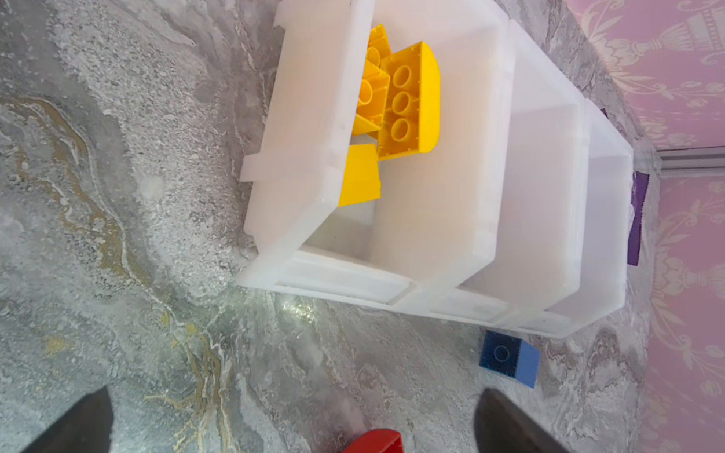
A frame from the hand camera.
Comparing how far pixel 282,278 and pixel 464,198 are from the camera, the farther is pixel 464,198.
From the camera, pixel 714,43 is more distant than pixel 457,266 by 349 millimeters.
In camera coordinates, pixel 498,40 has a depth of 244 millimeters.
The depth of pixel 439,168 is 252 millimeters.
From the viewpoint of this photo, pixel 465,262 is 234 millimeters away.
